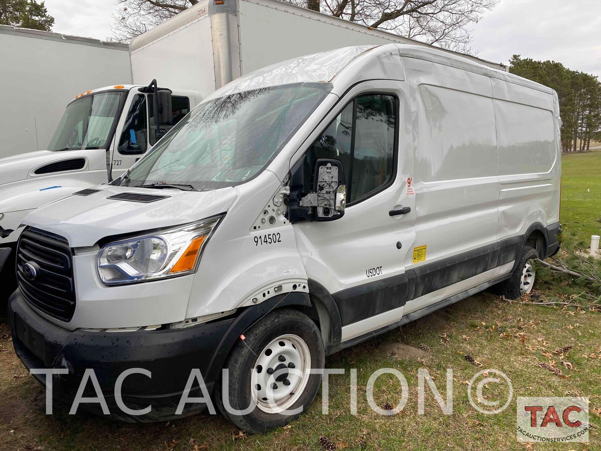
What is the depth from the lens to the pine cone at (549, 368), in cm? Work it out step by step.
Opposite edges: (537, 362), (562, 374)
Physical span parallel to the image plane ≈ 23.5 cm
Span in pixels = sqrt((562 - 537)^2 + (374 - 362)^2) = 28 px
Focal length ≈ 450 px
Depth = focal length * physical span / span in pixels = 450 * 23.5 / 28 = 377.7 cm
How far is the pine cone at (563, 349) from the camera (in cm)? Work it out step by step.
Opposite edges: (554, 351), (573, 346)
Physical span parallel to the image plane ≈ 18.1 cm
Span in pixels = sqrt((573 - 554)^2 + (351 - 346)^2) = 20 px
Depth = focal length * physical span / span in pixels = 450 * 18.1 / 20 = 407.3 cm
